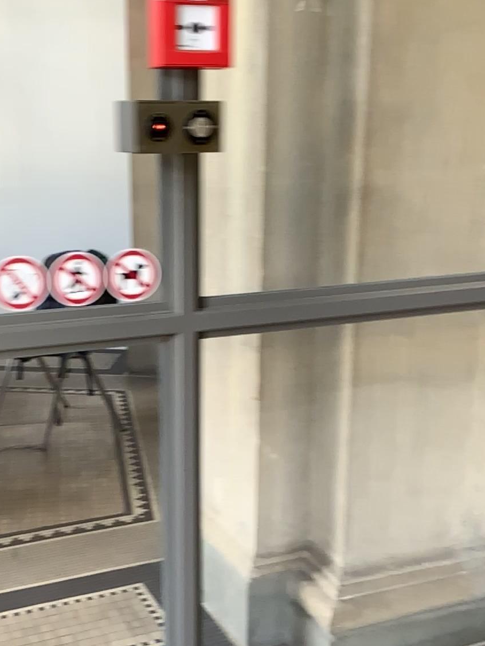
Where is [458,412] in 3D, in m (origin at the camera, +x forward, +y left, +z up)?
(2.66, -0.62, -0.26)

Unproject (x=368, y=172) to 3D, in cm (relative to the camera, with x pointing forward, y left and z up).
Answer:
(237, -32, 38)

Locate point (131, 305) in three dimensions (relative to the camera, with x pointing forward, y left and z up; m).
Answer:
(1.70, 0.21, 0.03)

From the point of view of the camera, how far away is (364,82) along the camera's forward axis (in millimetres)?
2310

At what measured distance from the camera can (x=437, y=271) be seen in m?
2.50

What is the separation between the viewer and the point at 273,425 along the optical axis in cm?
260

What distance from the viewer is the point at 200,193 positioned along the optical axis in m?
2.52

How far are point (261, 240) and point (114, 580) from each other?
1319 mm

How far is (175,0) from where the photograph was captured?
5.19 ft

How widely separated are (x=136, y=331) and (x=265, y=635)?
1.38 metres

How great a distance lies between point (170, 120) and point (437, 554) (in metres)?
1.70

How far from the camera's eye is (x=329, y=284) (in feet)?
8.02

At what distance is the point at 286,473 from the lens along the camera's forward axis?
263 cm

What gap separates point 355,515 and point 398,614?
0.33 meters

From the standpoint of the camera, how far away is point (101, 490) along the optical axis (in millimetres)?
3786

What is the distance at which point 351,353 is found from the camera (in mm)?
2474
